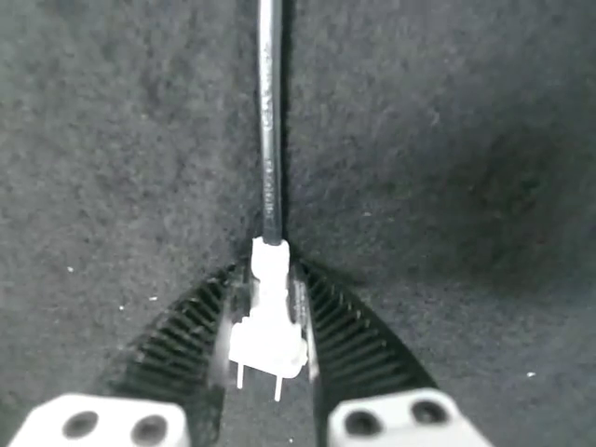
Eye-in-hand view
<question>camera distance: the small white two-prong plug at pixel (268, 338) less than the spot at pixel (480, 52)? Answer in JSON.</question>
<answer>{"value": false}</answer>
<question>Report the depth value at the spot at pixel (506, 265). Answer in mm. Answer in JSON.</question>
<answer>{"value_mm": 112}</answer>
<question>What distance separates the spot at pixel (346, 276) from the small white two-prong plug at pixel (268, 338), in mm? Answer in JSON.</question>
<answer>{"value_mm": 30}</answer>
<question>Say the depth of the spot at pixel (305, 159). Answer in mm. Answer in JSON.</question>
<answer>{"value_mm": 97}</answer>
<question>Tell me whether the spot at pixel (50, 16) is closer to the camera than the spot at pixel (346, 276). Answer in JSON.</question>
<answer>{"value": true}</answer>
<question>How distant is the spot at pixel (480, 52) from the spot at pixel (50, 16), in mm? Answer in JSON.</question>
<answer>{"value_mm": 83}</answer>
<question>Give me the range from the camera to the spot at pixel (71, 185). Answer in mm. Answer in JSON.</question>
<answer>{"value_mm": 105}</answer>
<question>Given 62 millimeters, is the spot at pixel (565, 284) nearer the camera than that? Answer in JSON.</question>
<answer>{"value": false}</answer>
